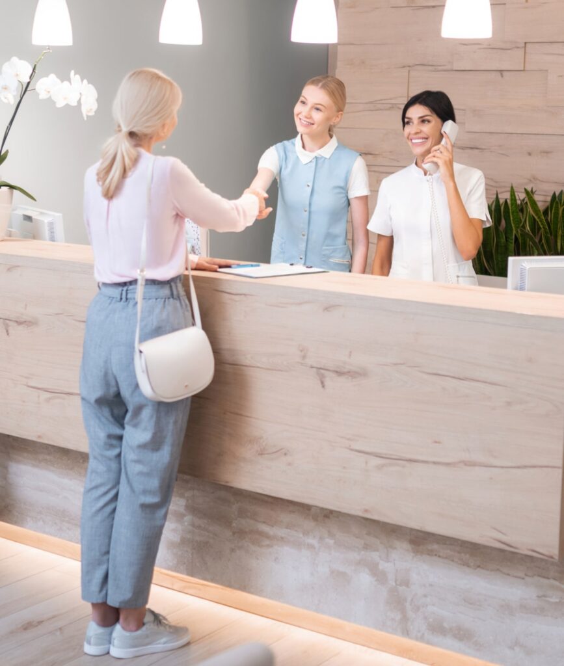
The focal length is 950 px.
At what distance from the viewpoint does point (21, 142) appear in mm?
4246

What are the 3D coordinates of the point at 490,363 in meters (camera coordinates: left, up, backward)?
(-0.46, -0.07, -2.10)

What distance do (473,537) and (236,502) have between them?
79cm

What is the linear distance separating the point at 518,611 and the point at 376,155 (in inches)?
143

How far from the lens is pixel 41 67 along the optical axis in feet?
14.2

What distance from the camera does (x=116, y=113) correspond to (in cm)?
232

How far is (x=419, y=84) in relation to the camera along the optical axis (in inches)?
211

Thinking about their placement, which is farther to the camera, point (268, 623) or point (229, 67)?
point (229, 67)

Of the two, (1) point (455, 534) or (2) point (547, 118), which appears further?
(2) point (547, 118)

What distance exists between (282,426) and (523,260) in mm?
749

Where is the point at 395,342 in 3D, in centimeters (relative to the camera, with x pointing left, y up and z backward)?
(-26, -2, -221)

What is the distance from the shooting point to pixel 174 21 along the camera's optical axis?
3.18 m

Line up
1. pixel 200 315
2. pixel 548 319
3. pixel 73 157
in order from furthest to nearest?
pixel 73 157 → pixel 200 315 → pixel 548 319

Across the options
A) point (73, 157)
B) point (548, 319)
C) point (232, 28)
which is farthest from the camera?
point (232, 28)

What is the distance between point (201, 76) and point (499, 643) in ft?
12.7

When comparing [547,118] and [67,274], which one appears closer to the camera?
[67,274]

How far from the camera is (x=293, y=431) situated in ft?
7.93

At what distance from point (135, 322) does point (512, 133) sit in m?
3.35

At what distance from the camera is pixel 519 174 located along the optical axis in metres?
5.13

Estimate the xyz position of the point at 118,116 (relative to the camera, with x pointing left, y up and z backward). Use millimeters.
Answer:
(398, 527, -2320)

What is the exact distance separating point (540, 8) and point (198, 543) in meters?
3.48

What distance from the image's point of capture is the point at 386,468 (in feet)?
7.49

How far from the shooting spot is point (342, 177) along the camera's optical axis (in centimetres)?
338
